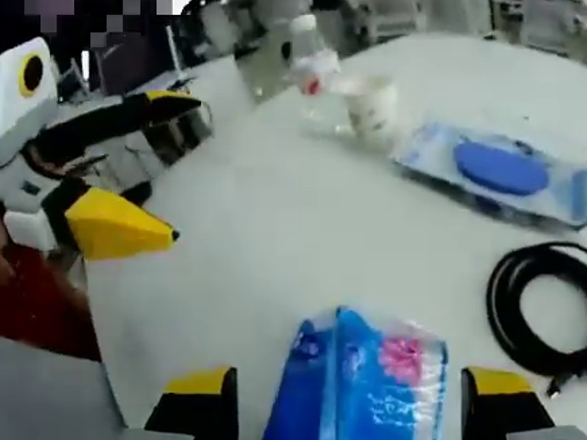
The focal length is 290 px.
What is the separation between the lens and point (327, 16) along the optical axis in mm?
3123

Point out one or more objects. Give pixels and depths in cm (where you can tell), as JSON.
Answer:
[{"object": "black cable coil", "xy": [553, 311]}, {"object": "blue tissue packet", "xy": [352, 431], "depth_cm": 12.1}]

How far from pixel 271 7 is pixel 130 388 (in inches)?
202.52

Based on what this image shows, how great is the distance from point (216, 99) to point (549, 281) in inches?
76.43

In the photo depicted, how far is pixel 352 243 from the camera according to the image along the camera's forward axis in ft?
0.779

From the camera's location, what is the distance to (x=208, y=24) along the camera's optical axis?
4004 millimetres

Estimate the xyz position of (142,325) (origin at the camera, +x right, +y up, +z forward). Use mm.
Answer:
(-165, -104, 258)

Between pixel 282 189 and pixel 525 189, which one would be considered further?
pixel 282 189

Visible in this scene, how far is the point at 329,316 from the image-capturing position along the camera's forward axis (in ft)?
0.646

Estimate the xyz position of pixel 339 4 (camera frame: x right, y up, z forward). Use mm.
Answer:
(419, 2769, 2870)

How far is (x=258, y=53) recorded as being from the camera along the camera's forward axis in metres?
4.395

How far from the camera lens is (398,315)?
17.8cm

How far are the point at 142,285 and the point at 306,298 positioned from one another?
0.698ft

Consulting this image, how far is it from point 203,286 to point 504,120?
1.389 feet

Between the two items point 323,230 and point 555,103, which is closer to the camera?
point 323,230

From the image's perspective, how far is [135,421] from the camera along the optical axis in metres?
0.181

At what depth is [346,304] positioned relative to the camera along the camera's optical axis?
0.655 ft

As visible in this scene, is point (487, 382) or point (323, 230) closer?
point (487, 382)
